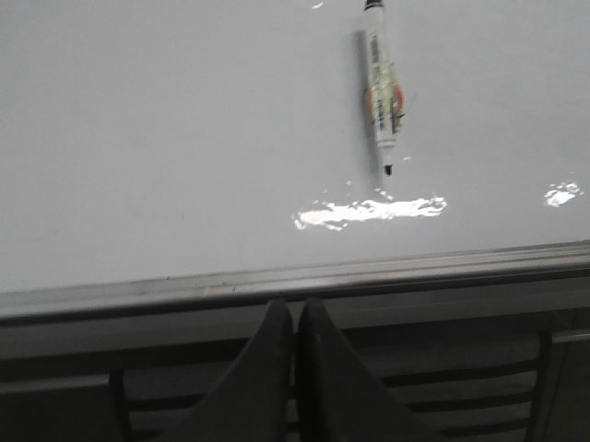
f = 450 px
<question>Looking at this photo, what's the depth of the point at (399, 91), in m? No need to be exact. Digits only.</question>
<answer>0.35</answer>
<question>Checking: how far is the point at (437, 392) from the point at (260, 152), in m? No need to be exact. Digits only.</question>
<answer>0.28</answer>
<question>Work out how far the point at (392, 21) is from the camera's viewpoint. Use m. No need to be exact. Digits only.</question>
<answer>0.37</answer>
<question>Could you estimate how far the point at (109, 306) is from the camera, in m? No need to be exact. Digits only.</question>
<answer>0.33</answer>
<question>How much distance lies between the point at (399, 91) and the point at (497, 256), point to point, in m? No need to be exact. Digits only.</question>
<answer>0.15</answer>
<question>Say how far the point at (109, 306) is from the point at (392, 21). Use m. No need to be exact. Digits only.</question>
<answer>0.31</answer>
